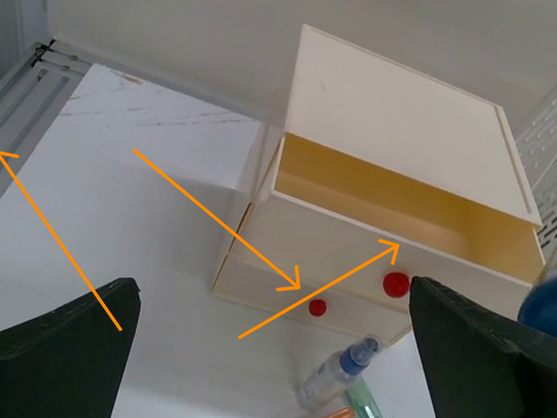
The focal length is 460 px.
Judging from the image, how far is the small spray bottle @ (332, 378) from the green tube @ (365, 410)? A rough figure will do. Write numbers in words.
nine centimetres

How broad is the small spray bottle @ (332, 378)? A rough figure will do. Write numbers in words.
three centimetres

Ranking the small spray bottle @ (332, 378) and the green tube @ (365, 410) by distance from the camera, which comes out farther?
the green tube

